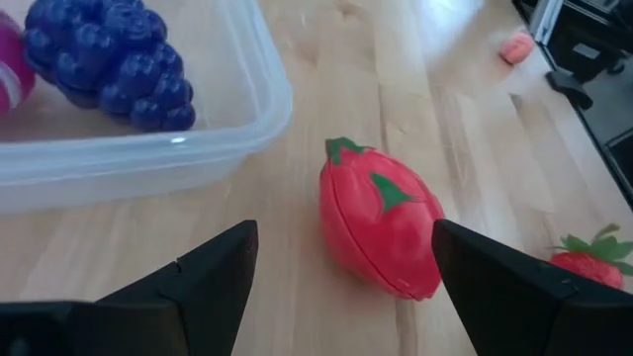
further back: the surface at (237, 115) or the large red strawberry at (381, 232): surface at (237, 115)
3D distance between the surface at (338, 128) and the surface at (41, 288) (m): 0.156
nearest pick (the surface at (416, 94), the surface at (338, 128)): surface at (338, 128)
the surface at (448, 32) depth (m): 0.325
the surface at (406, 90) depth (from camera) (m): 0.244
